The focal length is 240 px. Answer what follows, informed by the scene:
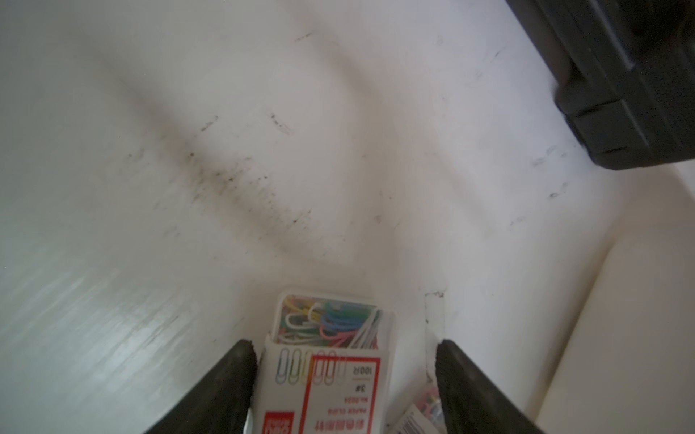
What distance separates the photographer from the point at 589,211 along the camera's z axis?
0.574ft

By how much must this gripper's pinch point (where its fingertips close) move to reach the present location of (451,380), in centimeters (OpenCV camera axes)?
(3.5, 0.2, -1.3)

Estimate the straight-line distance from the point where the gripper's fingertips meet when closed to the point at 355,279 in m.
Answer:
0.033

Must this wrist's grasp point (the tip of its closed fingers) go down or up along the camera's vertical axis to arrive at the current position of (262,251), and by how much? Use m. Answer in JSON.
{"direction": "up", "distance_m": 0.036}

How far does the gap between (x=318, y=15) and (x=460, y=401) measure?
0.165 metres

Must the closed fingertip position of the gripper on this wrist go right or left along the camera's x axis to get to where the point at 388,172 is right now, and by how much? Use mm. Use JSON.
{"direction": "right", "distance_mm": 22}

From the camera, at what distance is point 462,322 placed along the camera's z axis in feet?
0.448

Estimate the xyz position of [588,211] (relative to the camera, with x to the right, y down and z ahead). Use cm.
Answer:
(17.5, -0.3, 17.5)

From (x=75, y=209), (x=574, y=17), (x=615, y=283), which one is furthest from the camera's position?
(x=615, y=283)

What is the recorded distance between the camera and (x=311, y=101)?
0.119 meters

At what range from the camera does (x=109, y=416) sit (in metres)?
0.090

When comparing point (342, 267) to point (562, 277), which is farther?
point (562, 277)

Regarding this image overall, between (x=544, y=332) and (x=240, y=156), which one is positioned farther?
(x=544, y=332)

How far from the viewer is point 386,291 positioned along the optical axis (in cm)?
12.4

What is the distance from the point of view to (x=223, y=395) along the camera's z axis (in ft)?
0.236

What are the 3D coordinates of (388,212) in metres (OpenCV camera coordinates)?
(0.022, -0.002, 0.127)

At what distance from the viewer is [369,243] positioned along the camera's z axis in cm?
12.3

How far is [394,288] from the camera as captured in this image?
0.412 feet

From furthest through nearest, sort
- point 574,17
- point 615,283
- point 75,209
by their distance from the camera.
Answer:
point 615,283 > point 574,17 > point 75,209

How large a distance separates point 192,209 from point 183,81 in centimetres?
5.1

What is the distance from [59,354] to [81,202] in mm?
52

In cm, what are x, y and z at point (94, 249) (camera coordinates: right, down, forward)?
(-9.5, 1.2, 9.1)

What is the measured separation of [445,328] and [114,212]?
0.161 metres

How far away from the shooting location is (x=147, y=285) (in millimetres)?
96

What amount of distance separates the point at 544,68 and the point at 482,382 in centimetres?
20.1

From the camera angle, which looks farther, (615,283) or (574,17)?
(615,283)
